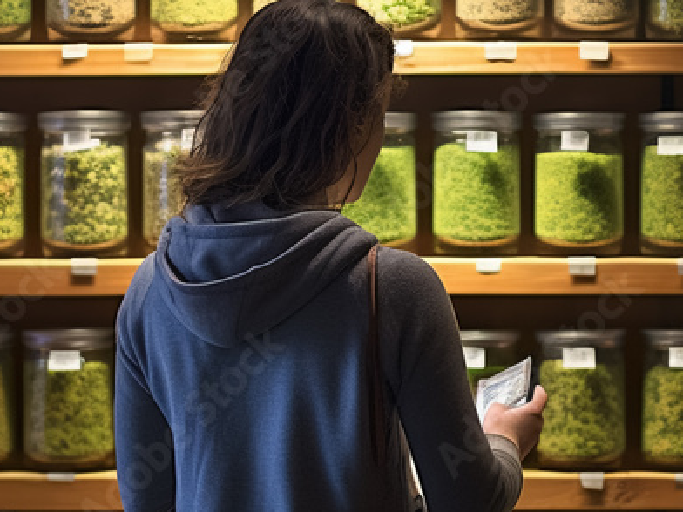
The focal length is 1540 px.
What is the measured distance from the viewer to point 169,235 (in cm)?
154

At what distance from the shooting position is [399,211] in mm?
2953

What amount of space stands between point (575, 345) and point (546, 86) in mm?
639

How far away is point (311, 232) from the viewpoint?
1.46 meters

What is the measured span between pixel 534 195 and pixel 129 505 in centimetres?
174

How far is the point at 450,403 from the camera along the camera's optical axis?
1.43 m

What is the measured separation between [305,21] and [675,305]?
2.04 metres

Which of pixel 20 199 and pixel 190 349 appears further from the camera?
pixel 20 199

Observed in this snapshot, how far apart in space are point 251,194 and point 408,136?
1538 mm

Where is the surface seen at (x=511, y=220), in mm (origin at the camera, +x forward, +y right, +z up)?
(2984, 328, 69)

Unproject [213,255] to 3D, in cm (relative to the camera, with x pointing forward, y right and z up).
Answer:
(147, -12, 0)

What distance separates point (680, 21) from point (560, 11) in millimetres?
231

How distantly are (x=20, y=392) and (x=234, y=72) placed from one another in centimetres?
170

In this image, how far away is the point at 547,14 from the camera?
306cm

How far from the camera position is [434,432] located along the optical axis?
4.68ft

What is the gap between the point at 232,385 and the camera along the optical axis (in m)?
1.47

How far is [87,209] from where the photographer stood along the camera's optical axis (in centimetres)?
298

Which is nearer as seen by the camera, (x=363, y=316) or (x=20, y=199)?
(x=363, y=316)

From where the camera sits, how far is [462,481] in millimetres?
1453

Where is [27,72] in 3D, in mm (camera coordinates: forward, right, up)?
(2974, -603, 351)

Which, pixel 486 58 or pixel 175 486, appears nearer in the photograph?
pixel 175 486
